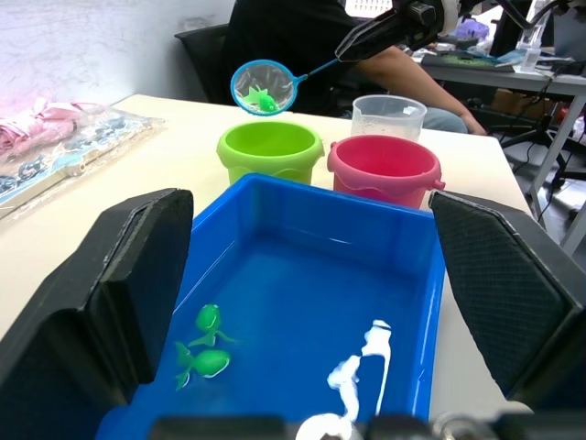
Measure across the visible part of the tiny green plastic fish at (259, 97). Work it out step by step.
Physical size ≈ 4.0 cm
Endpoints: (249, 92), (278, 107)
Size in pixels = √((278 - 249)² + (107 - 92)²) = 33 px
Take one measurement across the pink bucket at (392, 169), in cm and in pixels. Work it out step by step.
Physical size ≈ 10.9 cm
Endpoints: (329, 156), (441, 180)
Size in pixels = √((441 - 329)² + (180 - 156)²) = 115 px
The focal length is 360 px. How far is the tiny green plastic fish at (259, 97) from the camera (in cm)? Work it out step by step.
Distance = focal length × physical size / size in pixels = 360 × 4.0 / 33 = 43.6 cm
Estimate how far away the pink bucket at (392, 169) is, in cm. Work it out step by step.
Distance = focal length × physical size / size in pixels = 360 × 10.9 / 115 = 34.1 cm
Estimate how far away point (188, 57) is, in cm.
109.4
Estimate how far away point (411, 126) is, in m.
0.399
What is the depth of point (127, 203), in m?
0.077
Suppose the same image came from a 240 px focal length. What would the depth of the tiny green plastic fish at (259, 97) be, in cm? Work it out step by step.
Distance = focal length × physical size / size in pixels = 240 × 4.0 / 33 = 29.1 cm
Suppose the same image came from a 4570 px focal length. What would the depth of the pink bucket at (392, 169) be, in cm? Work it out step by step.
Distance = focal length × physical size / size in pixels = 4570 × 10.9 / 115 = 433.2 cm
